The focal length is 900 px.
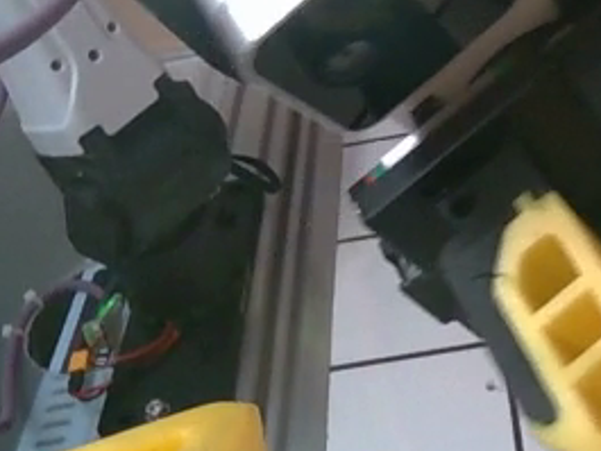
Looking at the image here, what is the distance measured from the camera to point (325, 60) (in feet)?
0.458

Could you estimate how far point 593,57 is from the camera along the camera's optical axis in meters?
0.162

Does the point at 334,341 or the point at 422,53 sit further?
the point at 334,341

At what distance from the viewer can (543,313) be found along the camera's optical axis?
0.501 feet

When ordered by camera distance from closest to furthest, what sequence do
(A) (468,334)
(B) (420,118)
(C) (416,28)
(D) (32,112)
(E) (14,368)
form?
(C) (416,28), (B) (420,118), (D) (32,112), (A) (468,334), (E) (14,368)

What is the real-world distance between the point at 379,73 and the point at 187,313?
0.418 meters

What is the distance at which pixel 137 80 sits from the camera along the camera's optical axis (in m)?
0.467

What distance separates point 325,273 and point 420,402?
0.120 meters

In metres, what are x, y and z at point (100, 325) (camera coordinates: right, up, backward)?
(-0.115, -0.057, -0.573)

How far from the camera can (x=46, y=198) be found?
2.361 ft

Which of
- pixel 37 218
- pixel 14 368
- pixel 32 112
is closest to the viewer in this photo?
pixel 32 112

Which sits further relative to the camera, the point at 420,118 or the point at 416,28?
the point at 420,118

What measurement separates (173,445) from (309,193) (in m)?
0.547

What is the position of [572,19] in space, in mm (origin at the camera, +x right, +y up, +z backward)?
(55, 42, -174)

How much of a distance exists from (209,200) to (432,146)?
14.14 inches

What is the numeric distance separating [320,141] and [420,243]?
0.490 m

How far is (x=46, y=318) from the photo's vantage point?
0.612 m

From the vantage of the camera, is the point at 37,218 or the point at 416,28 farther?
the point at 37,218

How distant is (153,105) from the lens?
479mm

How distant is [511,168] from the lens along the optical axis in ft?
0.546

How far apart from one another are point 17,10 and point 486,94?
11.94 inches

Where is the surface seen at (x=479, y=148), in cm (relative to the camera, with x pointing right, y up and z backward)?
(3.5, 1.5, -17.5)

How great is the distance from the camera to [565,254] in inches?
6.17
